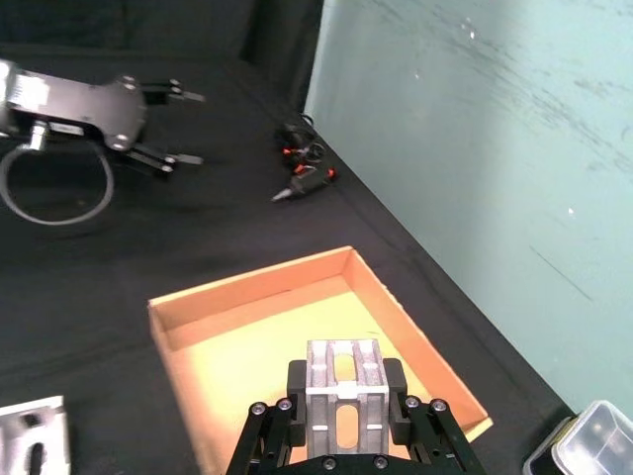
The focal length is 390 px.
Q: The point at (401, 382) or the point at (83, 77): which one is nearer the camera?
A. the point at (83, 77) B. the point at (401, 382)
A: B. the point at (401, 382)
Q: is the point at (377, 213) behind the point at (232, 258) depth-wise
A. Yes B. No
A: A. Yes
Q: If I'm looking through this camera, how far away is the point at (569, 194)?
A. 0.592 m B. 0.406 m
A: A. 0.592 m
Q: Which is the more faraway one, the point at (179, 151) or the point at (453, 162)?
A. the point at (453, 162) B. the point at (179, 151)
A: A. the point at (453, 162)
